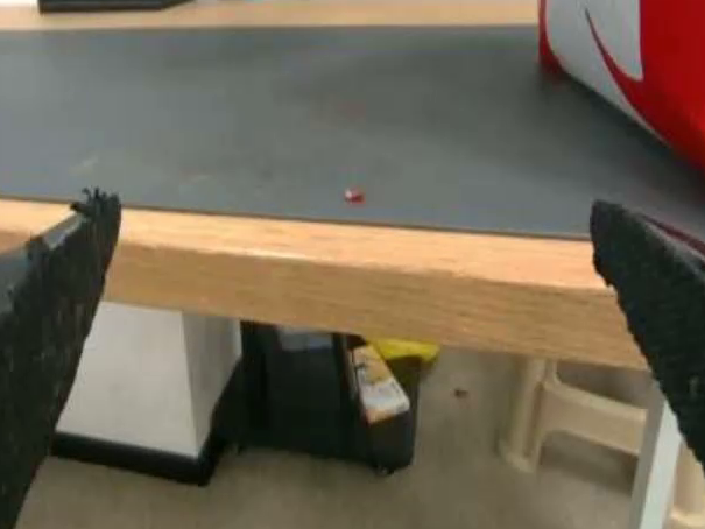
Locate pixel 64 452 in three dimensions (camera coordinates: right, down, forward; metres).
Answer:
(-0.652, 0.320, 1.269)

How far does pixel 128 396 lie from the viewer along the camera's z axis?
118.9cm

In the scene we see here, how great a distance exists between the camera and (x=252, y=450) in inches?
51.15

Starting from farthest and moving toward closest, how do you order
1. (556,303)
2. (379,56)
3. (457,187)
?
1. (379,56)
2. (457,187)
3. (556,303)

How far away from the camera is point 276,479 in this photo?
1238 mm

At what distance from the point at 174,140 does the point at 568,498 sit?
1.144m

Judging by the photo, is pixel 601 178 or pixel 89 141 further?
pixel 89 141

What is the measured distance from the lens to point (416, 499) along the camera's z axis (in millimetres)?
1211

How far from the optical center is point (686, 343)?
101 mm

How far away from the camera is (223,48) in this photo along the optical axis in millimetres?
527

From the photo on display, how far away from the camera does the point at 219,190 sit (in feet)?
0.865

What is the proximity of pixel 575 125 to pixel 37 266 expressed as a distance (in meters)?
0.299

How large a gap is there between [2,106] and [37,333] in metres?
0.381

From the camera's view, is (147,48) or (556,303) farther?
(147,48)

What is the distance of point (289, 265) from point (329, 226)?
2.5 centimetres

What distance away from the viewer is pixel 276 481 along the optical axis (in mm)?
1232

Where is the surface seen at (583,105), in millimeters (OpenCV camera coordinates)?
(140, -73, 351)

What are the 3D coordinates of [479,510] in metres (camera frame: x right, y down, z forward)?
(0.255, 0.372, 1.199)

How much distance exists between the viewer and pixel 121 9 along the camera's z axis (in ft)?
2.529

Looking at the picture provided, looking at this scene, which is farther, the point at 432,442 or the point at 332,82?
the point at 432,442

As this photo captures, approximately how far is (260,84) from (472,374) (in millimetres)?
1229

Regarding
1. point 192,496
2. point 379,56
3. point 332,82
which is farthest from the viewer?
point 192,496

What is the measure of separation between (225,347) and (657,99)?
1.176m
